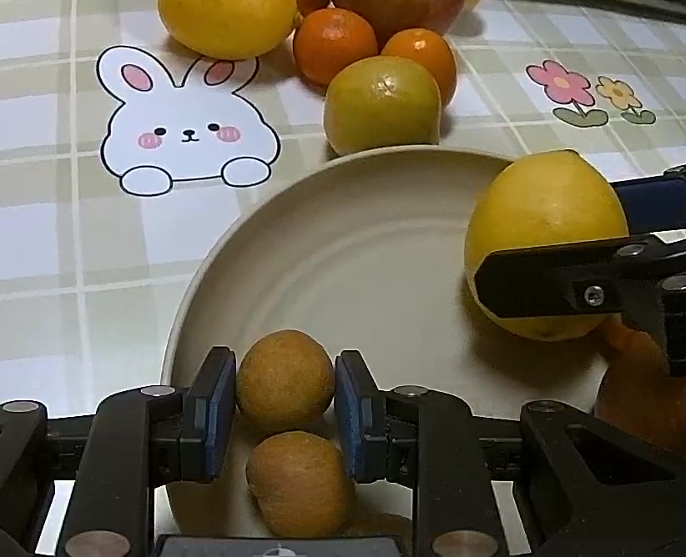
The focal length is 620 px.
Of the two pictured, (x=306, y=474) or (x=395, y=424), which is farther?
(x=306, y=474)

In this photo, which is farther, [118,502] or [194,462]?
[194,462]

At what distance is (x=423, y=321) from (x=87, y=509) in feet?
0.49

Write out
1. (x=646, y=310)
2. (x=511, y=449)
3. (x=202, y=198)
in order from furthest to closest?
(x=202, y=198) → (x=646, y=310) → (x=511, y=449)

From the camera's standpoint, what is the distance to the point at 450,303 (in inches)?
8.36

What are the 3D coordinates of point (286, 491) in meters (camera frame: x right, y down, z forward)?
(-0.012, 0.049, 0.136)

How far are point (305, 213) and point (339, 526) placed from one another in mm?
102

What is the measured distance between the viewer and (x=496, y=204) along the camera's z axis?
7.31 inches

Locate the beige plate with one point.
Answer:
[352,236]

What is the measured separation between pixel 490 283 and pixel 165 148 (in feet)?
0.45

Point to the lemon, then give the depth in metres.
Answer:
(547,201), 0.178 metres

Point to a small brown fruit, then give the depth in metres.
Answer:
(285, 379), 0.149 metres

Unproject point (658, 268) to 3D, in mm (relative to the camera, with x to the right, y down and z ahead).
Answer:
(71, -1, 129)

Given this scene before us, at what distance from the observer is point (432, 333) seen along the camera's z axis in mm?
204

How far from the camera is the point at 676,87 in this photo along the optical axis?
354mm

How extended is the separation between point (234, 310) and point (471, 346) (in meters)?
0.08

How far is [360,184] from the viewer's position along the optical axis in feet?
0.69

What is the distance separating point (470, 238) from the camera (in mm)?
193

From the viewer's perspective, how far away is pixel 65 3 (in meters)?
0.27

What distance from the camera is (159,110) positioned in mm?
244
